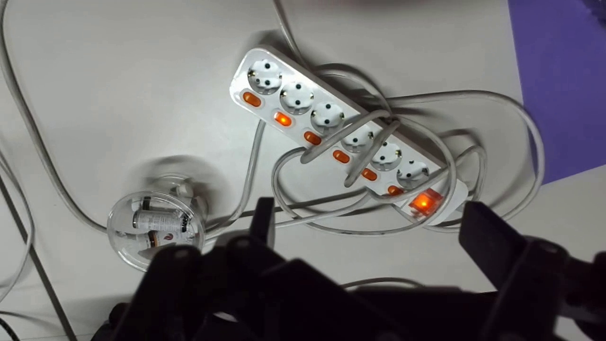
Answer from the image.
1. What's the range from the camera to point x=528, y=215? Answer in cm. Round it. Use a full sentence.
Relative to the camera, point x=528, y=215 sits at a depth of 52 cm.
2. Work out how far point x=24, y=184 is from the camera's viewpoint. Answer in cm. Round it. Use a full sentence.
Point x=24, y=184 appears at a camera distance of 48 cm.
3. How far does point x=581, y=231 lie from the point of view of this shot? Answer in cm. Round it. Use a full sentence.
The depth of point x=581, y=231 is 54 cm.
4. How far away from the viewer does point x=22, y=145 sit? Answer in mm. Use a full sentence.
The estimated depth of point x=22, y=145 from the camera is 463 mm.
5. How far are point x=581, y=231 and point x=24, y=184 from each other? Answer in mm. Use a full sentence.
The segment joining point x=581, y=231 and point x=24, y=184 has a length of 820 mm.
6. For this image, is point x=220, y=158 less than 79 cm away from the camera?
yes
